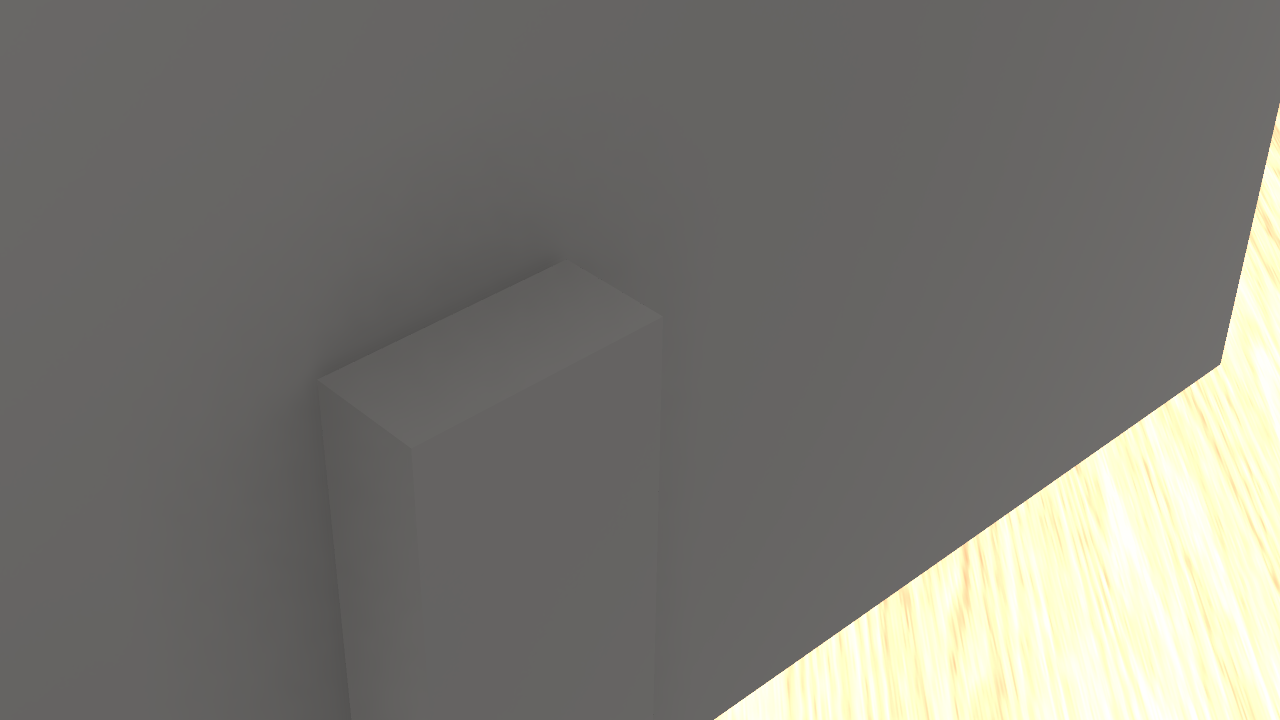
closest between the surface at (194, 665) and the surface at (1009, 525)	surface at (194, 665)
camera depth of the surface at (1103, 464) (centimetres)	76
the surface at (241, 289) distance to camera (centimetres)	30
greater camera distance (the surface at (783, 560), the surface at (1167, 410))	surface at (1167, 410)
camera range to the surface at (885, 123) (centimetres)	41
